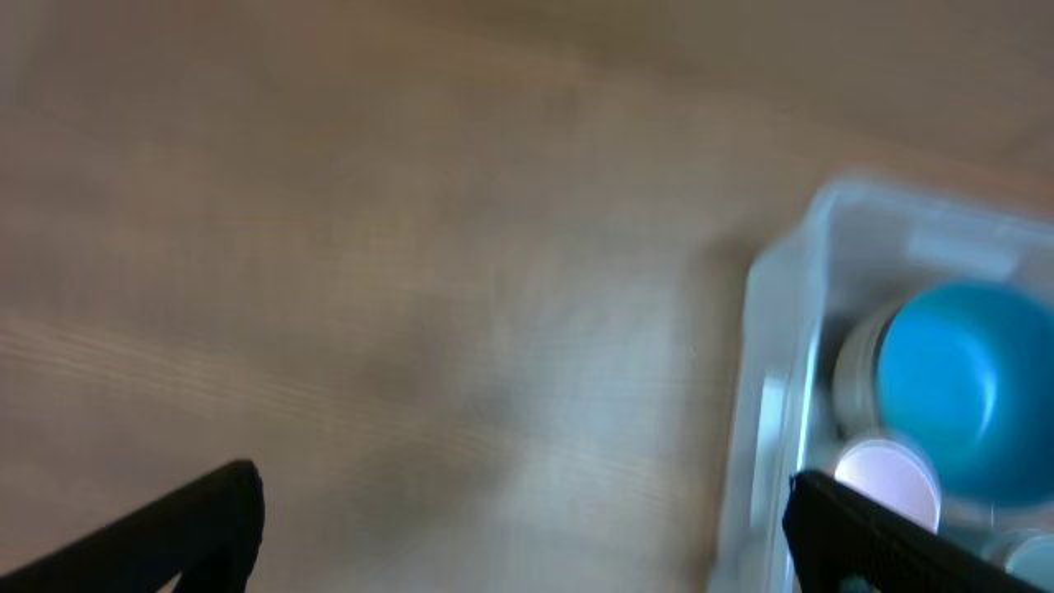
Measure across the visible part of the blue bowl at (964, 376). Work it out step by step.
Actual size ~ 16.7 cm
Opposite edges: (965, 284), (965, 496)
Apparent size = 496 - 284 = 212 px
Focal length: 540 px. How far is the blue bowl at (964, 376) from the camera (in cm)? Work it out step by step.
Distance from the camera = focal length * actual size / apparent size = 540 * 16.7 / 212 = 42.5 cm
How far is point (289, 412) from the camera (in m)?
0.451
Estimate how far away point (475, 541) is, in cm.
44.0
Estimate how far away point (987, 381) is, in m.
0.452
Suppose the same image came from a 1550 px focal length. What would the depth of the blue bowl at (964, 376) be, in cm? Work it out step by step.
Distance from the camera = focal length * actual size / apparent size = 1550 * 16.7 / 212 = 122.1 cm
